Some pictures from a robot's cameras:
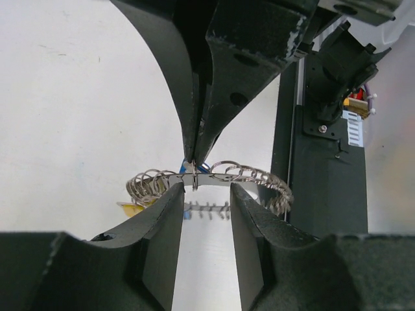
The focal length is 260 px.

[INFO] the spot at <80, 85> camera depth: 44.7 centimeters
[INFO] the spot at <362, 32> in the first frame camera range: 33.8 centimeters
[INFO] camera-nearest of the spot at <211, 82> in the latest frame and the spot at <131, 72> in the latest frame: The spot at <211, 82> in the latest frame
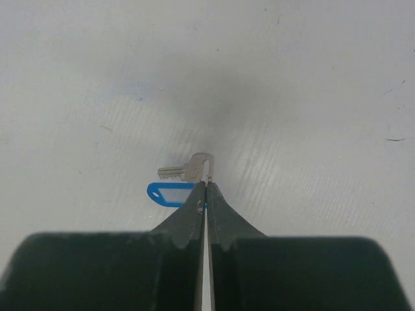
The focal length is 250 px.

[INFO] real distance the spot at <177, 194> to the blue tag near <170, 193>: 0.6 centimeters
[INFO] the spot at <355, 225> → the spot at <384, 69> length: 12.8 centimeters
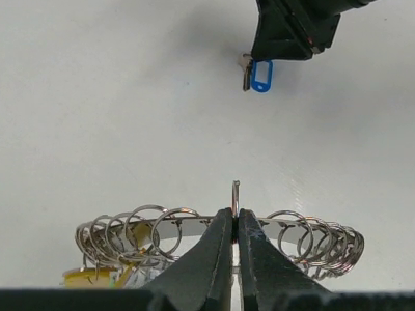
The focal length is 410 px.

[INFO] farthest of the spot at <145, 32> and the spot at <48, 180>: The spot at <145, 32>
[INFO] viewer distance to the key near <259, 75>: 44.6 centimeters
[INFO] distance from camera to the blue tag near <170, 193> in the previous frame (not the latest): 20.4 centimeters
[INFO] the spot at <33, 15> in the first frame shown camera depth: 49.2 centimeters
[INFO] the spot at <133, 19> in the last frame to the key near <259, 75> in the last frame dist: 15.2 centimeters
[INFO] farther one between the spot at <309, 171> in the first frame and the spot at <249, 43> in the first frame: The spot at <309, 171> in the first frame
